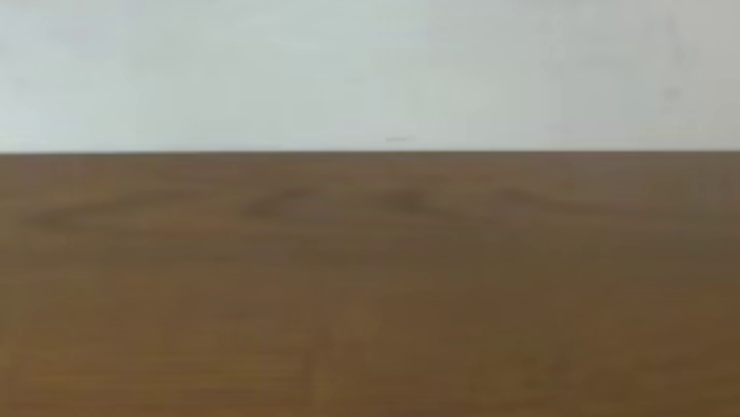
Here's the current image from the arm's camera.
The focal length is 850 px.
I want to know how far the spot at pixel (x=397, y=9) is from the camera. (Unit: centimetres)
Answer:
Depth: 58.7 cm.
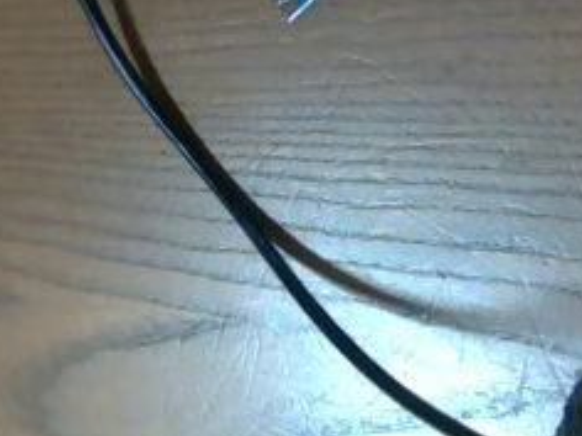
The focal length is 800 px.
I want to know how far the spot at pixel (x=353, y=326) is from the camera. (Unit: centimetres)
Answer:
Depth: 23.1 cm.
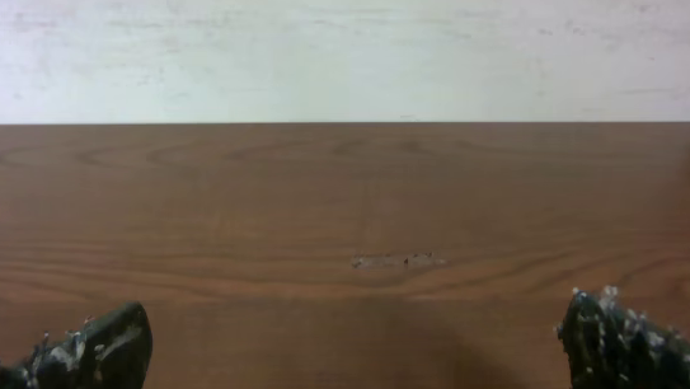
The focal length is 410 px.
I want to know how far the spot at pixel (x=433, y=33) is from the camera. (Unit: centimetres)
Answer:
Depth: 55.1 cm.
